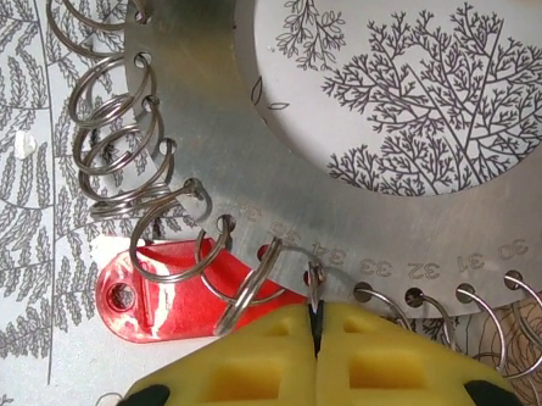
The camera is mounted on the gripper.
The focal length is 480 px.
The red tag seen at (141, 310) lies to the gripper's left.
